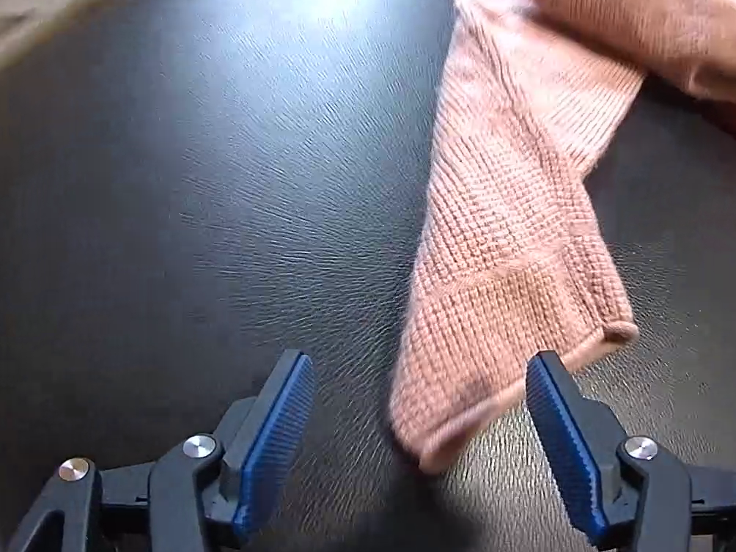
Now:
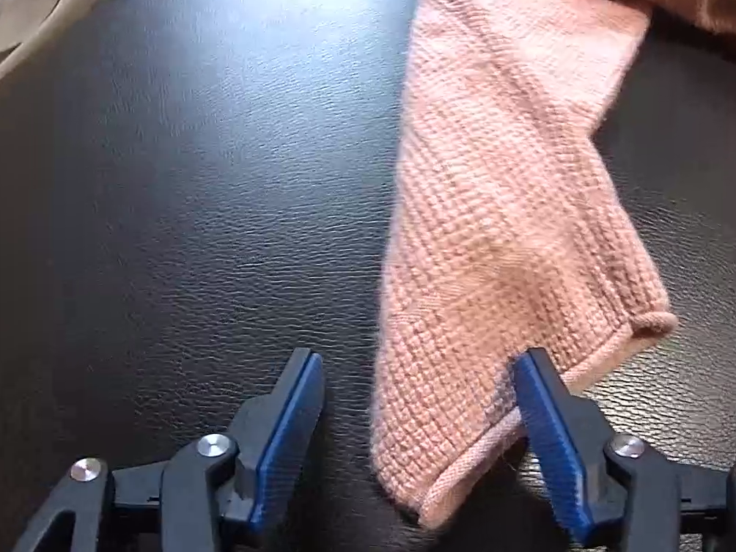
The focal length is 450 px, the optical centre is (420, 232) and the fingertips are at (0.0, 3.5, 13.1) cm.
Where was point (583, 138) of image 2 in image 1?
[578, 180]
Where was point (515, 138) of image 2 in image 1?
[524, 174]
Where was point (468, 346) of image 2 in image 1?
[476, 327]
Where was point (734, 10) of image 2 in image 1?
[718, 81]
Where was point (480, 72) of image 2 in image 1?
[501, 116]
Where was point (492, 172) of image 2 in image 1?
[505, 198]
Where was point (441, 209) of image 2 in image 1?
[463, 221]
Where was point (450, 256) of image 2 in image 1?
[468, 256]
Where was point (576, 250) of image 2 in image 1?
[565, 266]
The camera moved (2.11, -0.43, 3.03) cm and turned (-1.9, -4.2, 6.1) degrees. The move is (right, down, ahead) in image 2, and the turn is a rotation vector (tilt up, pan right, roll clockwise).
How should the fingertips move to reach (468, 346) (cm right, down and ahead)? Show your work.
In image 1: (476, 327)
Lens distortion: small
Corrected for the turn = (476, 327) rotated by (1.9, 4.2, -6.1) degrees = (518, 304)
Parallax in x = 518 - 468 = 50 px
Pixels from centre = 518 - 420 = 98 px
Depth = (focal length · move right - pixels from centre · move ahead) / parallax = (450 · 2.11 - 98 · 3.03) / 50 = (949.5 - 296.94) / 50 = 652.56 / 50 = 13.1 cm
Right of the camera = (x - centre x) · depth / focal length = (468 - 420) · 13.1 / 450 = 1.4 cm
Down from the camera = (y - centre y) · depth / focal length = (346 - 232) · 13.1 / 450 = 3.3 cm
From the fingertips = (right, down, depth) - fingertips = (1.4, 3.3, 13.1) - (0.0, 3.5, 13.1) = (1.4, -0.2, 0.0) cm
Is that point where the fingertips would close? yes
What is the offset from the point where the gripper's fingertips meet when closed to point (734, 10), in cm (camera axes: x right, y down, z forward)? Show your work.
In image 1: (718, 81)
Lens distortion: too large to triangulate
Depth ≈ 19.6 cm
Right of the camera ≈ 18.8 cm
Down from the camera ≈ -13.3 cm
From the fingertips = (right, down, depth) - fingertips = (18.8, -13.3, 19.6) - (0.0, 3.5, 13.1) = (18.8, -16.8, 6.5) cm
Is that point where the fingertips would close? no
